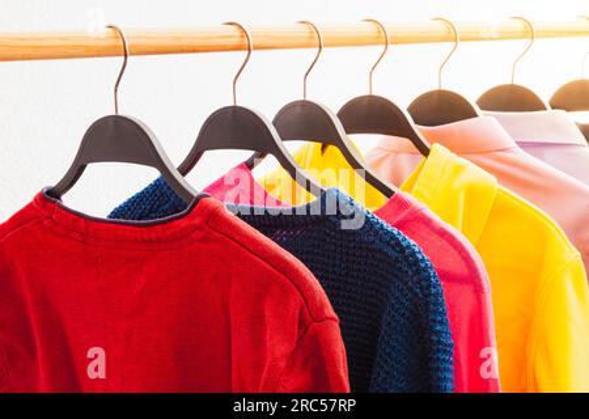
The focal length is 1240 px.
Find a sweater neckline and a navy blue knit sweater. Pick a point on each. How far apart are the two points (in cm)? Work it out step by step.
Sweater neckline: pixel (124, 227), depth ≈ 141.5 cm
Navy blue knit sweater: pixel (354, 284), depth ≈ 148.1 cm
Gap in the image plane ≈ 27.3 cm
Depth gap = 148.1 − 141.5 = 6.6 cm
Straight-line distance = √(gap in the image plane² + depth gap²) = √(27.3² + 6.6²) = 28.1 cm
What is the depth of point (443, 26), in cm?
197.4
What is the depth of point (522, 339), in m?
1.666
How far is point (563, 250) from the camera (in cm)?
163.2
